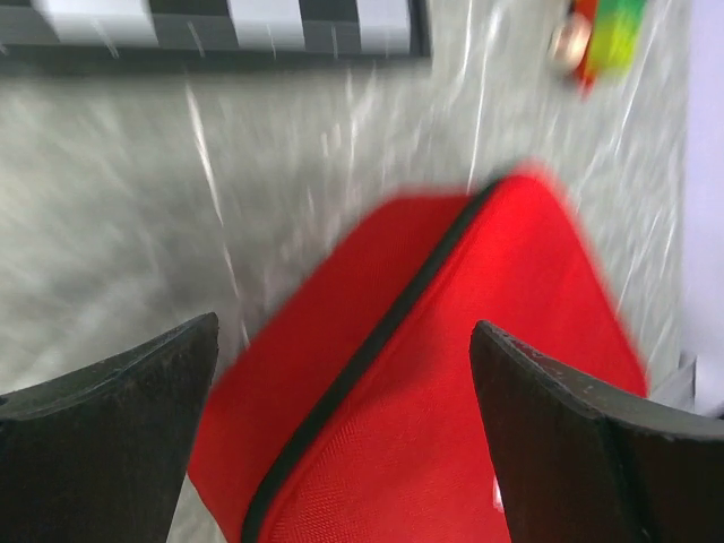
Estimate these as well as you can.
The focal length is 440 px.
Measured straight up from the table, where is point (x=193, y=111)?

0 mm

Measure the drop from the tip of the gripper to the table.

102 mm

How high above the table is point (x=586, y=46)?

26 mm

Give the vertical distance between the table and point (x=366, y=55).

21 mm

